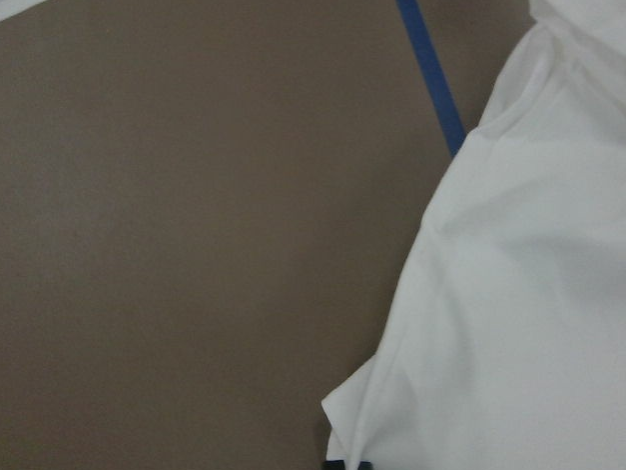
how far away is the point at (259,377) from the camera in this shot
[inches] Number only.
9.1
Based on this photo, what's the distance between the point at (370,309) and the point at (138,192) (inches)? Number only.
5.8
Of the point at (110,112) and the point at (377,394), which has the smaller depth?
point at (377,394)
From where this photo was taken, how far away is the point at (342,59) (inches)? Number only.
10.1
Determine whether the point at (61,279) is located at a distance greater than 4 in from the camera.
yep
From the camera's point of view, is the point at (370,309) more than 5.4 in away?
yep
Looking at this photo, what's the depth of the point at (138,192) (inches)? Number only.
10.5
